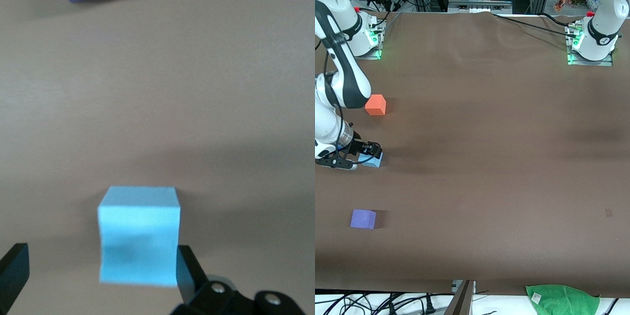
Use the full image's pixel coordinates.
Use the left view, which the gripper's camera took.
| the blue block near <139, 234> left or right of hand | Right. |
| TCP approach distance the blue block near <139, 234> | 0.023 m. |
